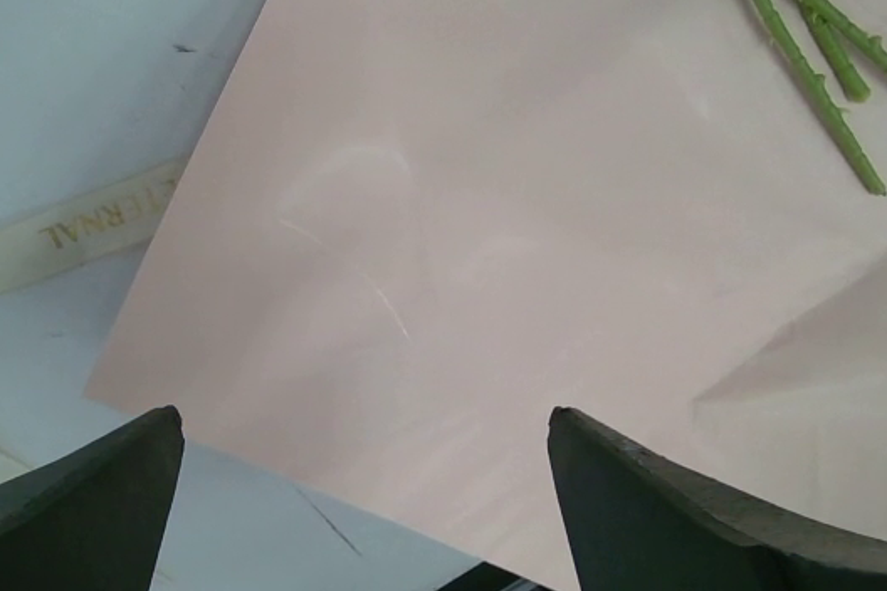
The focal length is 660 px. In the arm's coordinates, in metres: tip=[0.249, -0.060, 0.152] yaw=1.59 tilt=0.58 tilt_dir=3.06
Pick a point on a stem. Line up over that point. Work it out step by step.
Stem: pixel (812, 83)
Going straight down, the gripper lands at: (344, 295)
Error right in the picture ≈ 0.180 m
Error up in the picture ≈ 0.083 m
Picture right, in the arm's axes = (cos(yaw), sin(yaw)) = (cos(1.59), sin(1.59)) = (-0.019, 1.000)
Picture up, in the arm's axes = (-sin(yaw), cos(yaw)) = (-1.000, -0.019)
Move = error right × picture right + error up × picture up = 0.180 × (-0.019, 1.000) + 0.083 × (-1.000, -0.019) = (-0.086, 0.178) m
Target = tip + move = (0.249, -0.060) + (-0.086, 0.178) = (0.163, 0.118) m
Length of the move = √((-0.086)² + 0.178²) = 0.198 m
Lined up before the move (within 0.02 m)? 0.198 ≥ 0.02, so no
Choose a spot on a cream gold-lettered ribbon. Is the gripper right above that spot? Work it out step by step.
Cream gold-lettered ribbon: pixel (110, 219)
Going straight down, the gripper lands at: (344, 295)
Error right in the picture ≈ -0.090 m
Error up in the picture ≈ 0.032 m
Picture right, in the arm's axes = (cos(yaw), sin(yaw)) = (cos(1.59), sin(1.59)) = (-0.019, 1.000)
Picture up, in the arm's axes = (-sin(yaw), cos(yaw)) = (-1.000, -0.019)
Move = error right × picture right + error up × picture up = -0.090 × (-0.019, 1.000) + 0.032 × (-1.000, -0.019) = (-0.030, -0.091) m
Target = tip + move = (0.249, -0.060) + (-0.030, -0.091) = (0.219, -0.151) m
Length of the move = √((-0.030)² + (-0.091)²) = 0.096 m
Lined up (within 0.02 m)? 0.096 ≥ 0.02, so no
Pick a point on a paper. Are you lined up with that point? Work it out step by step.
Paper: pixel (509, 177)
Going straight down, the gripper lands at: (344, 295)
Error right in the picture ≈ 0.064 m
Error up in the picture ≈ 0.047 m
Picture right, in the arm's axes = (cos(yaw), sin(yaw)) = (cos(1.59), sin(1.59)) = (-0.019, 1.000)
Picture up, in the arm's axes = (-sin(yaw), cos(yaw)) = (-1.000, -0.019)
Move = error right × picture right + error up × picture up = 0.064 × (-0.019, 1.000) + 0.047 × (-1.000, -0.019) = (-0.048, 0.063) m
Target = tip + move = (0.249, -0.060) + (-0.048, 0.063) = (0.201, 0.003) m
Length of the move = √((-0.048)² + 0.063²) = 0.079 m
Lined up (within 0.02 m)? 0.079 ≥ 0.02, so no
